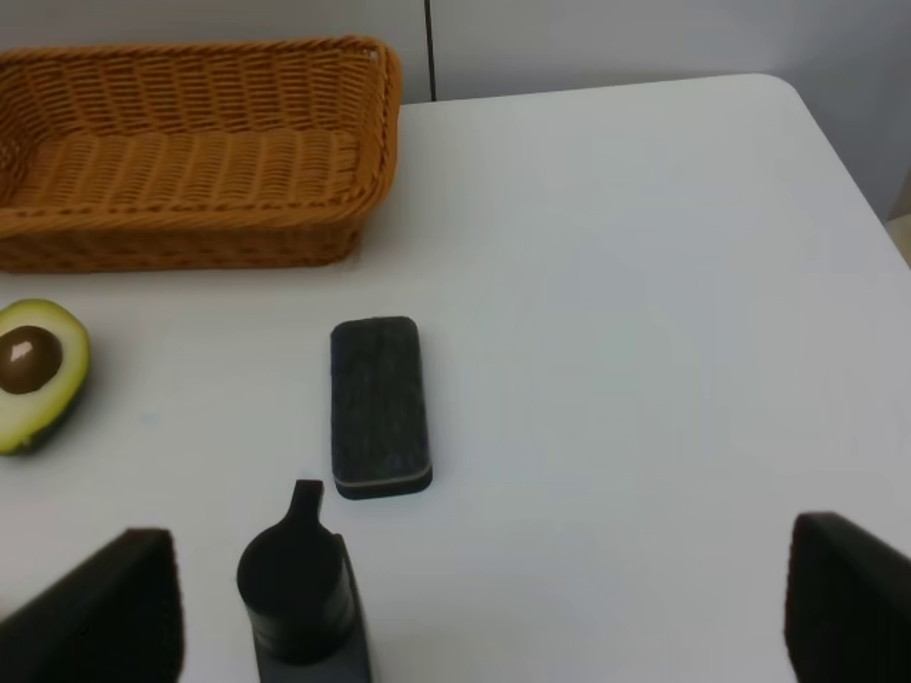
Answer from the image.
> Which edge of the photo, right or left, is the halved avocado farther from?
right
> Within the frame, could more equal-width items be lined up side by side to the left of the halved avocado than to its right?
no
